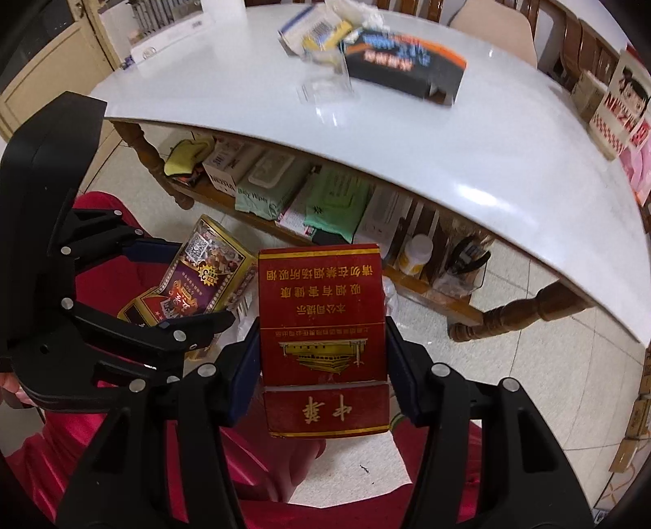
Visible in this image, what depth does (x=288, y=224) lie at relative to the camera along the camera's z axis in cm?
48.3

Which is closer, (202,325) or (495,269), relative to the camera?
(202,325)

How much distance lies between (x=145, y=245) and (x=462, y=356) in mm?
677

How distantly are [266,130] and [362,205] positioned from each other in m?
0.32

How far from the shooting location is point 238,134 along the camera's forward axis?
0.16 m

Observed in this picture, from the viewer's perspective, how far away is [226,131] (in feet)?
0.52

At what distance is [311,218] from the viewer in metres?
0.44

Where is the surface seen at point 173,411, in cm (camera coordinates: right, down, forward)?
(-4.9, 4.8, 5.9)

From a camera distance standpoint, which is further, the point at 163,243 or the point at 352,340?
the point at 163,243

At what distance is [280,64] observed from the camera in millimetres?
186

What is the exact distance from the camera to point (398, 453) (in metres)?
0.47

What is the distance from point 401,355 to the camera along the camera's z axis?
8.6cm

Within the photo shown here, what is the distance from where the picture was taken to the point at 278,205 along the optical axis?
471 millimetres

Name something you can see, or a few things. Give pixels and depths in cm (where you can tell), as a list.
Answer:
- white worktop (488, 154): 13.3 cm
- clear plastic wrapper (325, 81)
- dark red cigarette carton (322, 337): 10.1 cm
- black-and-orange box (407, 69): 13.1 cm

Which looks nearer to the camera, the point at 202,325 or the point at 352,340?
the point at 352,340

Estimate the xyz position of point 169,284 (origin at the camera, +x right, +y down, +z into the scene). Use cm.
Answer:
(-11.3, 1.7, 15.4)

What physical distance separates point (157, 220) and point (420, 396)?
942 millimetres

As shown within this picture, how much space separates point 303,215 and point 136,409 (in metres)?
0.46
